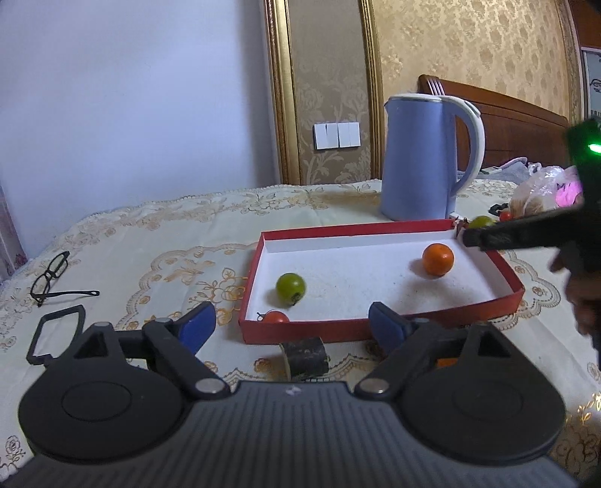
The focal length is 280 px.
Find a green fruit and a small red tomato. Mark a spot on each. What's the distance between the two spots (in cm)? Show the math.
Green fruit: pixel (291, 287), depth ≈ 29.7 cm
Small red tomato: pixel (274, 315), depth ≈ 26.1 cm
Offset across the image ≈ 2.7 cm
Depth offset = 29.7 - 26.1 = 3.6 cm
Distance = √(offset across the image² + depth offset²) = √(2.7² + 3.6²) = 4.5 cm
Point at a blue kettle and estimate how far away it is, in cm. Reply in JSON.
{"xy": [420, 185], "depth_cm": 43.7}
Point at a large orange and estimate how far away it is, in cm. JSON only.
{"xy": [437, 258], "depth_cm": 31.7}
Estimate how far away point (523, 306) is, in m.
0.25
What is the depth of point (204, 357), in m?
0.25
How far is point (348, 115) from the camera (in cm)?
91.9
